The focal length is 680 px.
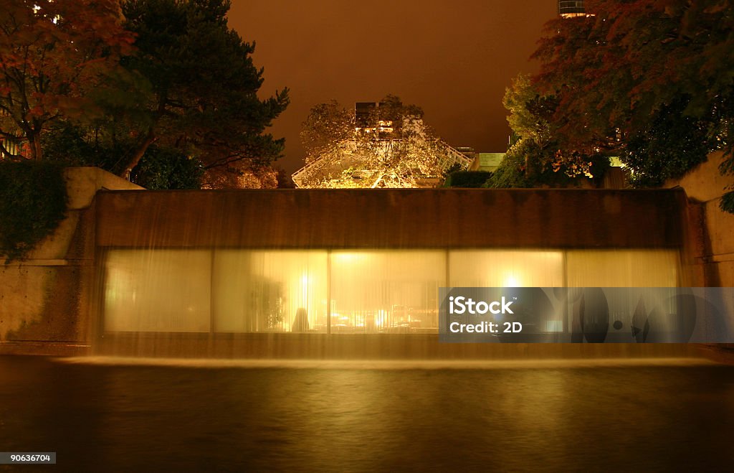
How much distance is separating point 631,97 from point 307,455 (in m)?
11.7

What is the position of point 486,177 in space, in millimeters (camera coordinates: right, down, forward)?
(7641, -3763, 43688)

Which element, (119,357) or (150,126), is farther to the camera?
(150,126)

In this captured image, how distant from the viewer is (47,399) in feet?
33.3

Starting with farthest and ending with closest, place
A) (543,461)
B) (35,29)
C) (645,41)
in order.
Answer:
(35,29) > (645,41) > (543,461)

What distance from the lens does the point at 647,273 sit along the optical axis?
15781 millimetres

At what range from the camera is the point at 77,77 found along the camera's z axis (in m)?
19.9

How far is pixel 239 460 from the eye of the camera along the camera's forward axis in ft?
23.1

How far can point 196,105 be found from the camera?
25812mm

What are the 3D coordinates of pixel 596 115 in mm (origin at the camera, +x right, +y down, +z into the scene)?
(5658, -2993, 16859)

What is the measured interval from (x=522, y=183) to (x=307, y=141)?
466 inches

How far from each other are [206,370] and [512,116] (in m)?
33.2

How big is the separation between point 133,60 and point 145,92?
284 cm

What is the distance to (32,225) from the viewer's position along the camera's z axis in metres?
15.6

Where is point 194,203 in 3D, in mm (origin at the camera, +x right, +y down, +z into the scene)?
(-4070, -778, 16109)

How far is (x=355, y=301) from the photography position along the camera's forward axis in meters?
15.9

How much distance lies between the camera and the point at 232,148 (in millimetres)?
27359

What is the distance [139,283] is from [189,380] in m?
4.52

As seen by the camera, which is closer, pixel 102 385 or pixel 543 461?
pixel 543 461

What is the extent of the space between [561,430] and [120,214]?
1164cm

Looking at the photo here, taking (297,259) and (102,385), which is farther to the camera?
(297,259)

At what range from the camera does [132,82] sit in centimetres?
2048

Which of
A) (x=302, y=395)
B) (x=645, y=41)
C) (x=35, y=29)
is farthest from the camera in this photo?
(x=35, y=29)
